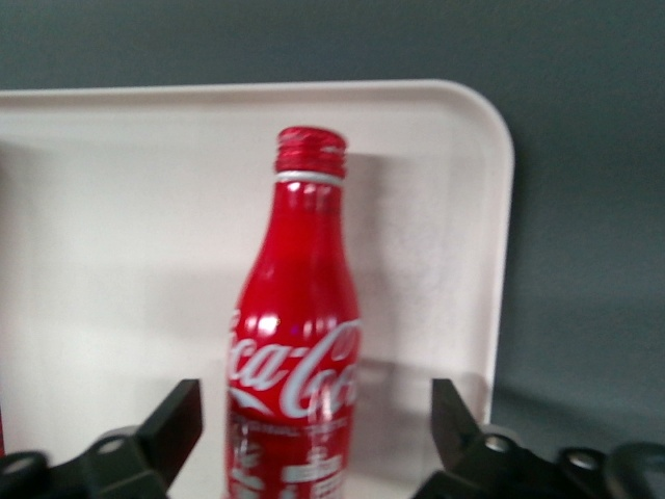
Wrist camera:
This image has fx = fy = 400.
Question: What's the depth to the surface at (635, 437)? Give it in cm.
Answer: Approx. 16.0 cm.

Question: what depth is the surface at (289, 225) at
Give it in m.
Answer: Approx. 0.152 m.

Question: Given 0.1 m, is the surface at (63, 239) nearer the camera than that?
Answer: Nope.

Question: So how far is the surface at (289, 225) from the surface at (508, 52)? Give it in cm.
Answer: Approx. 12.2 cm.

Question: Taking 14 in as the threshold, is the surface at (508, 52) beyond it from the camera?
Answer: Nope.

